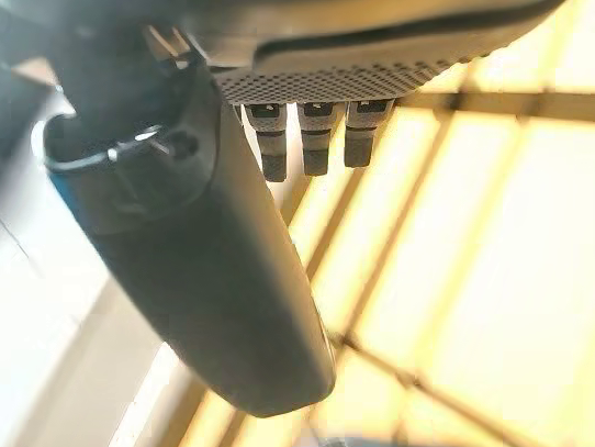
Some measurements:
Could you estimate how far point column 231, row 93 is from the camera?
~74mm.
How far does the camera sit from point column 360, row 105?
~126mm.
For point column 81, row 17 and point column 273, row 399, whose distance to the camera is larger?
Point column 273, row 399.
Say how far point column 231, row 93 is from point column 81, row 17.
~35mm.
How far is point column 237, row 308 from me, looking through this camera?
~63mm.
Please report the distance between the lens and point column 220, row 378.
~73mm.
How far from the camera would you say point column 142, row 311 is?
~60mm.
